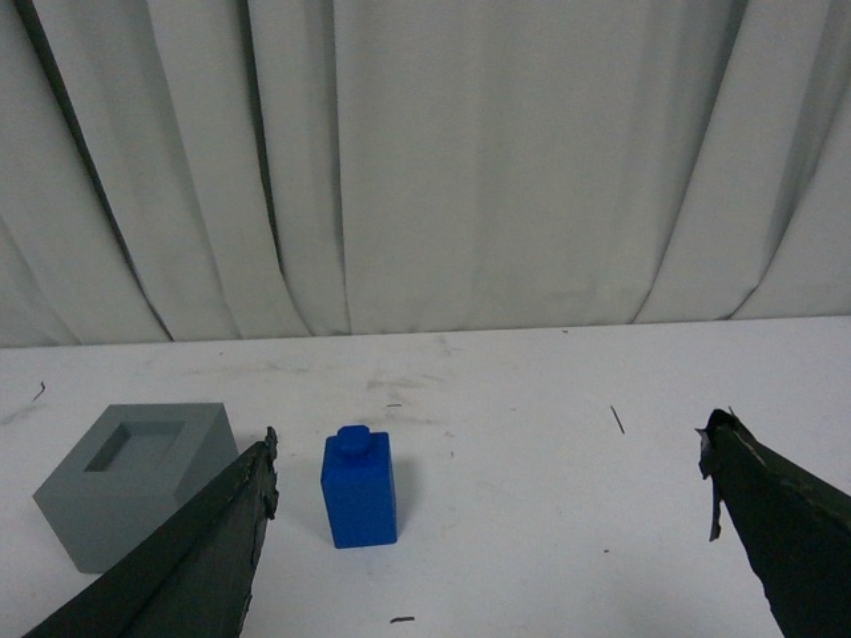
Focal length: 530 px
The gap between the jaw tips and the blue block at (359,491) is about 27 cm.
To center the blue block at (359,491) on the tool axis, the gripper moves 5 cm to the left and 20 cm down.
